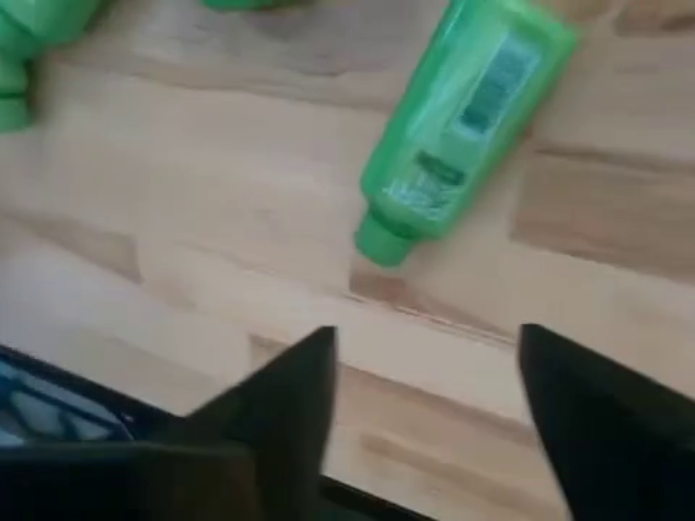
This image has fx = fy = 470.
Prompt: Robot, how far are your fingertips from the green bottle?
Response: 2.6 in

